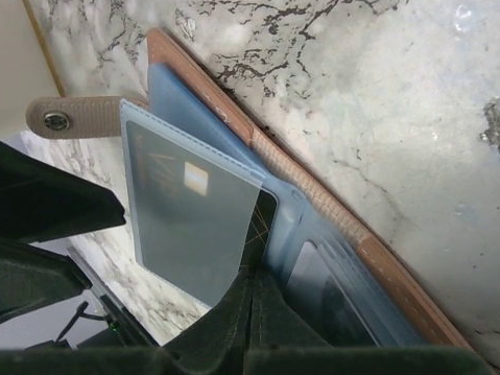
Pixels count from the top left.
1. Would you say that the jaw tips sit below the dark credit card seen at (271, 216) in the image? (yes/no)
yes
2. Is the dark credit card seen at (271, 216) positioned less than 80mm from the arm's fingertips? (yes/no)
yes
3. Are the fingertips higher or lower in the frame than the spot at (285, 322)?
higher
